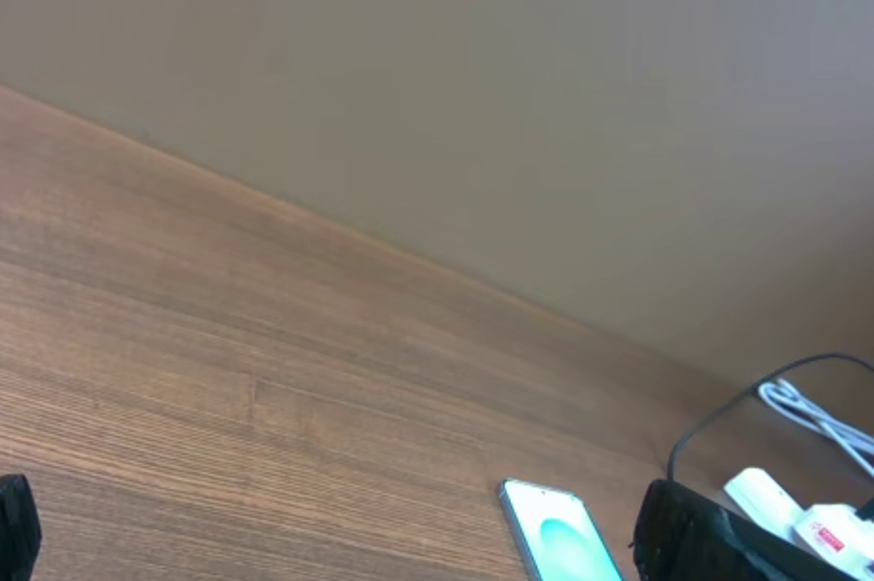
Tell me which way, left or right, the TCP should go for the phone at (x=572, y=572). Looks like right.
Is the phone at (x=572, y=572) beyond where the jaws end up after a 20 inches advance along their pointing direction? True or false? false
